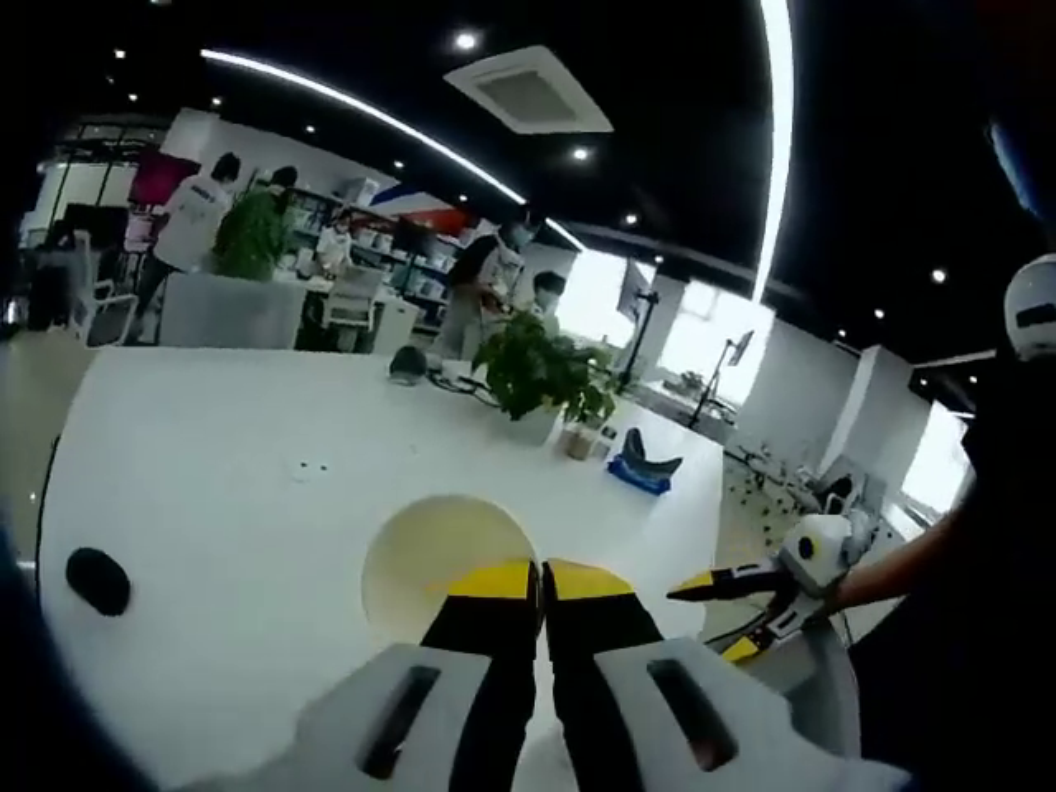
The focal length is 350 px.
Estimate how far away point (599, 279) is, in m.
5.976
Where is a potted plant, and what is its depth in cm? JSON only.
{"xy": [540, 375], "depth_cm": 79.2}
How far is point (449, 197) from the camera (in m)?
5.503
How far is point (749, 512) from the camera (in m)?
3.049
